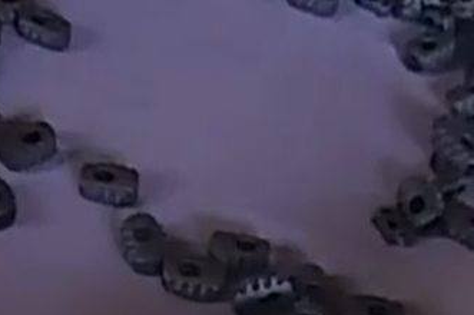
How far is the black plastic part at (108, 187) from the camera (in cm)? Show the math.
Endpoints: (77, 184), (138, 184)
Actual span ~ 2.3 cm
Span in pixels = 138 - 77 = 61 px
Focal length ~ 1110 px
Depth = focal length * actual span / span in pixels = 1110 * 2.3 / 61 = 41.9 cm
